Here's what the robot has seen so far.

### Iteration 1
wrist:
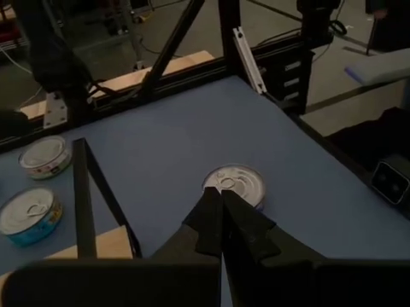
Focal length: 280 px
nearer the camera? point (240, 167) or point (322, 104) point (240, 167)
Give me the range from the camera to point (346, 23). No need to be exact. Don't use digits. two hundred eighty-six centimetres
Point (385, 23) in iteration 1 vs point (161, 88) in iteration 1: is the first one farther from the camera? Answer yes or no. yes

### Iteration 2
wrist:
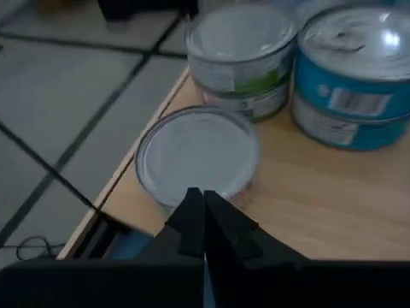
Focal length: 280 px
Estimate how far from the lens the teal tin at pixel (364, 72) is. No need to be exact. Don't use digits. seventeen centimetres
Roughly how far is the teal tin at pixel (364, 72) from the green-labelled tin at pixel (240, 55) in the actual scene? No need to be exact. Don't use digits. eight centimetres
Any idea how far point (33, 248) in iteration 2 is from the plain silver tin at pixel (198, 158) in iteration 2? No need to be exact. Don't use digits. one hundred thirty centimetres

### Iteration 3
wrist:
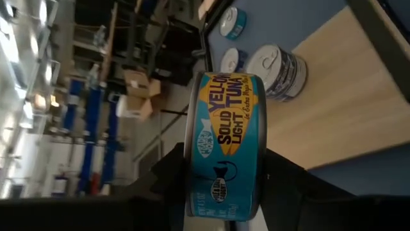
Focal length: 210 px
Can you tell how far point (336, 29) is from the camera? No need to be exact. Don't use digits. thirty centimetres
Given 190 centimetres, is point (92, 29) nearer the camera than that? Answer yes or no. no

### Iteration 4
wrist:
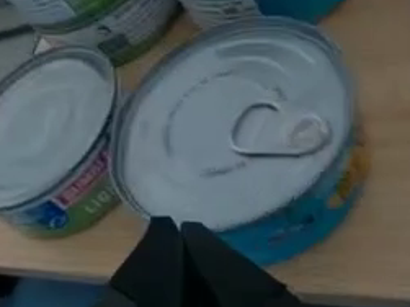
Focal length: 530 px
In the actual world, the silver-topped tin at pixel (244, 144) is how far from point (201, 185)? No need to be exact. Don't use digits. two centimetres

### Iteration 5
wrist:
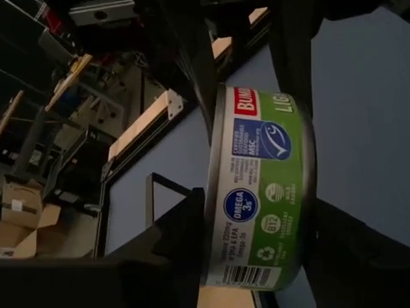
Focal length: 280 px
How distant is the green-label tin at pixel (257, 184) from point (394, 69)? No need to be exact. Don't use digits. thirty-five centimetres
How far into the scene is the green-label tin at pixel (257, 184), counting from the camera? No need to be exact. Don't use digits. nine centimetres
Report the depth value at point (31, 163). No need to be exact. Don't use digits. three hundred sixty-seven centimetres
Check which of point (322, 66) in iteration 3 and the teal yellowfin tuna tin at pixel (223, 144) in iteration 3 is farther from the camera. point (322, 66) in iteration 3
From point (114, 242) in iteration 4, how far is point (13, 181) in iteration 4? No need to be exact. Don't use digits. five centimetres
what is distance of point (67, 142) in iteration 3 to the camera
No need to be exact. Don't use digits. four hundred forty-four centimetres
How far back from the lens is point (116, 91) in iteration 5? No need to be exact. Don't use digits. three hundred sixty-nine centimetres
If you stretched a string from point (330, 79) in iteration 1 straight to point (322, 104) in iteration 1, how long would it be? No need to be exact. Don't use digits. thirty-five centimetres
